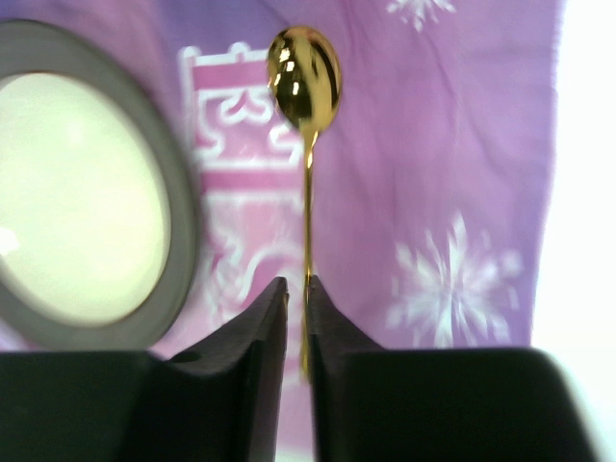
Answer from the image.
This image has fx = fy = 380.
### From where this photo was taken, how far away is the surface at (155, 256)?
From the viewpoint of this photo, the surface at (155, 256) is 25.0 centimeters away.

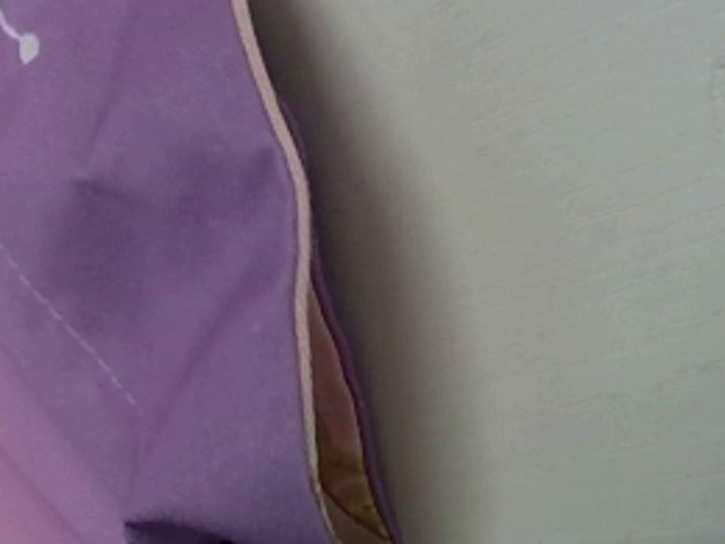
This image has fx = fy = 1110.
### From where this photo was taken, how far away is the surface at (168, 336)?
From the viewpoint of this photo, the surface at (168, 336) is 13.0 centimeters away.

